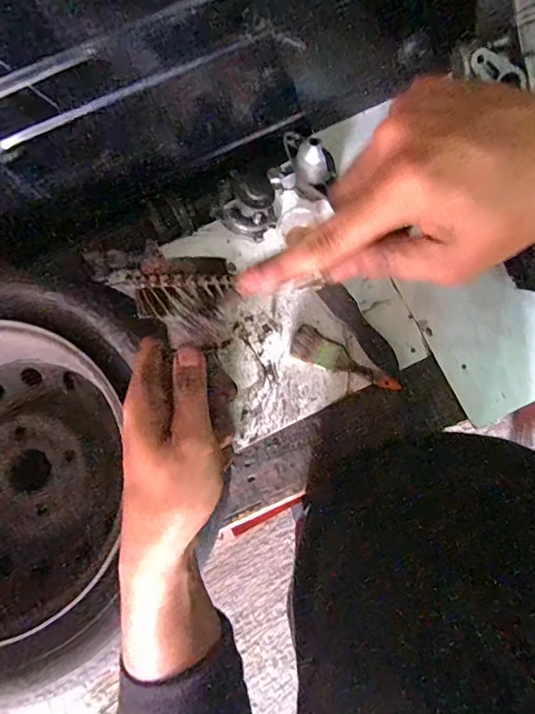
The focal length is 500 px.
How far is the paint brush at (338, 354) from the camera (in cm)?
78.8
